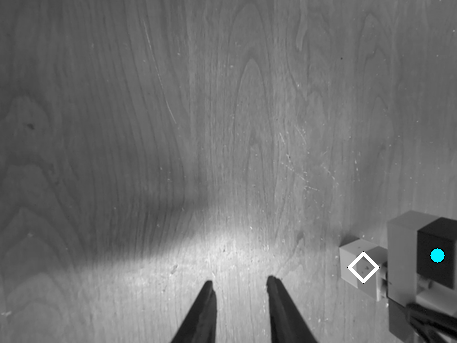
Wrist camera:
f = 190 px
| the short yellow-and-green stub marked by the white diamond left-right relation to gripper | right |
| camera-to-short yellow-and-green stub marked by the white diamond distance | 0.173m |
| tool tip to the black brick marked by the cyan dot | 0.132m |
